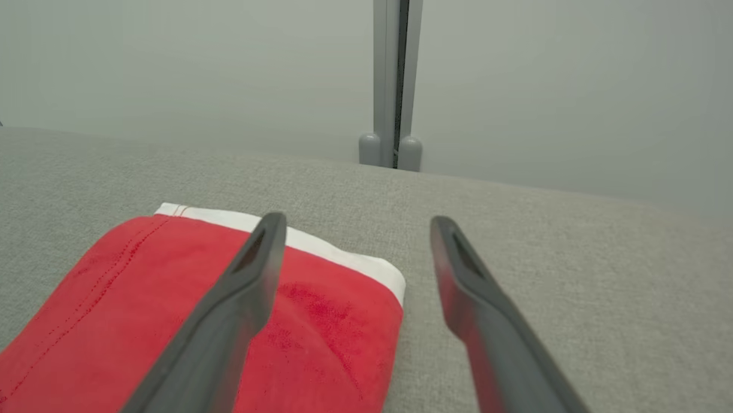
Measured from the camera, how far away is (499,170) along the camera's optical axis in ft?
1.995

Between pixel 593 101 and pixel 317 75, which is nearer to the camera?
pixel 593 101

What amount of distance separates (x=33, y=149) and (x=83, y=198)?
6.41 inches

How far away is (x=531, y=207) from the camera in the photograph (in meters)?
0.307

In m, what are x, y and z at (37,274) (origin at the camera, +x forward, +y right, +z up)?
(0.236, -0.221, -0.046)

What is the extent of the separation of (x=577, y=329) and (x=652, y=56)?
16.61 inches

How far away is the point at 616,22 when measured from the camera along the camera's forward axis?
437 mm

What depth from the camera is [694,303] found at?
0.733 feet

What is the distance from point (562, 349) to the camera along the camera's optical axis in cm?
19.9

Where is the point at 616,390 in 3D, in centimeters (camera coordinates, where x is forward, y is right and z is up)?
(18.2, 12.6, -9.2)

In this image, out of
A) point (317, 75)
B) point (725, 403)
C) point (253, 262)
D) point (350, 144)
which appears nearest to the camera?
point (253, 262)

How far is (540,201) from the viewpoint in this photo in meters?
0.317

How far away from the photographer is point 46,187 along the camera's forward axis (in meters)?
0.318

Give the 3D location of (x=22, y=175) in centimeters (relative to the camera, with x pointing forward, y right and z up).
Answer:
(33.7, -33.2, 3.0)

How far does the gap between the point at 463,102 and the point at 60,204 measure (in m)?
0.498

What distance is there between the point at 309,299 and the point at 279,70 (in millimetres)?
504

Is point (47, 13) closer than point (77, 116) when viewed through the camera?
Yes

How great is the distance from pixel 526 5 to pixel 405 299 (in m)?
0.419

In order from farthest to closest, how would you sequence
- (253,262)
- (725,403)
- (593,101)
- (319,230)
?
(593,101), (319,230), (725,403), (253,262)

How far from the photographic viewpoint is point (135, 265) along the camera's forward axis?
0.175 metres

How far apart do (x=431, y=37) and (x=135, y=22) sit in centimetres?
48.8

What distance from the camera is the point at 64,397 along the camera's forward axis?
0.403 feet
